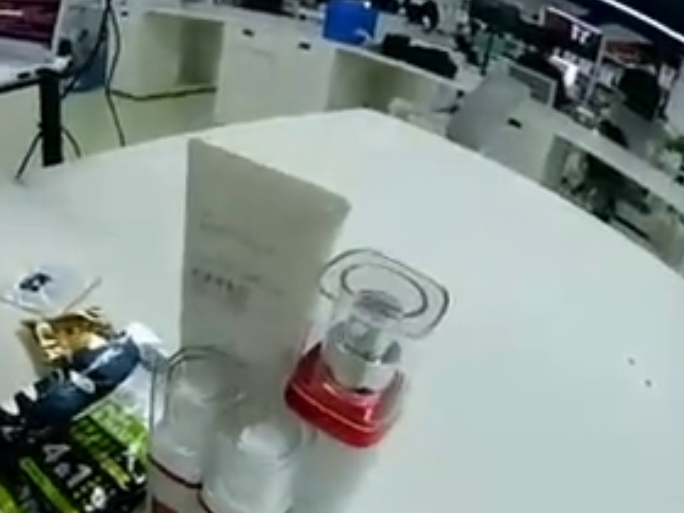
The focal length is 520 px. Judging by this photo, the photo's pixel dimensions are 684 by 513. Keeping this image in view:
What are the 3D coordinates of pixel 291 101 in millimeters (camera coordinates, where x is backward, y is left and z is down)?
(-2709, 229, -841)

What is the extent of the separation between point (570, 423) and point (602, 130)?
3.224m

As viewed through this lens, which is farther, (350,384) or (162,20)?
(162,20)

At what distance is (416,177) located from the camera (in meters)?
0.822

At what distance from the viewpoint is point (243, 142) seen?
76.3cm

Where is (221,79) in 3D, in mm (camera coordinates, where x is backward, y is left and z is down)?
(-2881, 644, -1065)

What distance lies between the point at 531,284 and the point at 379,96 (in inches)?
100.36

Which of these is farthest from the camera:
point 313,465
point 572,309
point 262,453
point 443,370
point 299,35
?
point 299,35

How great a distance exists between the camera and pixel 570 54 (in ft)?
13.961

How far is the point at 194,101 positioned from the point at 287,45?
123.1 cm

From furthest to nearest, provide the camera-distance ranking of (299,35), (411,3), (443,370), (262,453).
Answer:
(411,3), (299,35), (443,370), (262,453)

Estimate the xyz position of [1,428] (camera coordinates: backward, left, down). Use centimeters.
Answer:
(-23.8, 19.4, 9.4)

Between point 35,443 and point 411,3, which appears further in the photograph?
point 411,3

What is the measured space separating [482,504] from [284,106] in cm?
265.6

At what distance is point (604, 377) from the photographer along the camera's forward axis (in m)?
0.477

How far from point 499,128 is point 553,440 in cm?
175.5

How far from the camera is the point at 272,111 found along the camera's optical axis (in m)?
2.792

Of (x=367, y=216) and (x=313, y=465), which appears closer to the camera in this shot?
(x=313, y=465)

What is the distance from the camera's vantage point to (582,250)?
78.6 cm

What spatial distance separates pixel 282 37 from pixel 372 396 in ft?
9.069

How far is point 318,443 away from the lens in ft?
0.532

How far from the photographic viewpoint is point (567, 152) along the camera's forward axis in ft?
8.027

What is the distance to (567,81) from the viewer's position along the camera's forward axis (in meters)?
4.134
